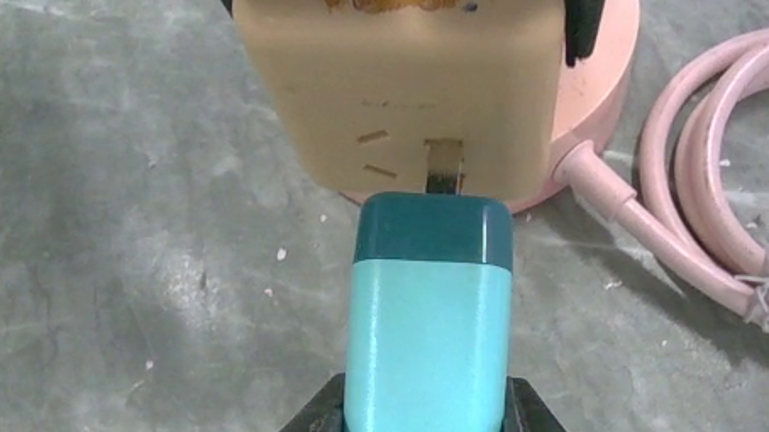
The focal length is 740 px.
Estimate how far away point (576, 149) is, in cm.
18.7
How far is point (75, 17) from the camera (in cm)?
23.5
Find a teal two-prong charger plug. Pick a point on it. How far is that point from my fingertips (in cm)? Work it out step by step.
Where the fingertips would meet: at (435, 395), depth ≈ 14.9 cm
Teal two-prong charger plug: at (427, 348), depth ≈ 11.7 cm
Ahead = object depth - fingertip depth = 11.7 - 14.9 = -3.2 cm
Right of the fingertips ≈ 0.0 cm
Down from the fingertips ≈ -1.2 cm
Straight-line distance = sqrt(ahead^2 + right^2 + down^2) = sqrt((-3.2)^2 + 0.0^2 + (-1.2)^2) = 3.4 cm
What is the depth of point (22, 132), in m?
0.219
